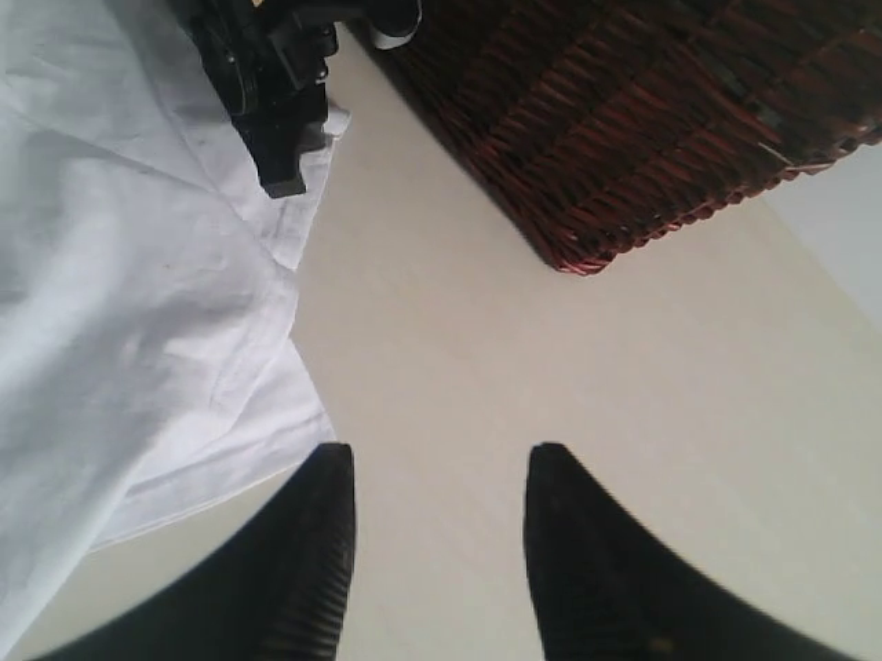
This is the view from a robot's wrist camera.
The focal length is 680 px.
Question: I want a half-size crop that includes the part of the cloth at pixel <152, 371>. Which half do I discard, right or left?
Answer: right

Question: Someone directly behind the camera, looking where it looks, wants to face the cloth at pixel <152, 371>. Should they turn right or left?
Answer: left

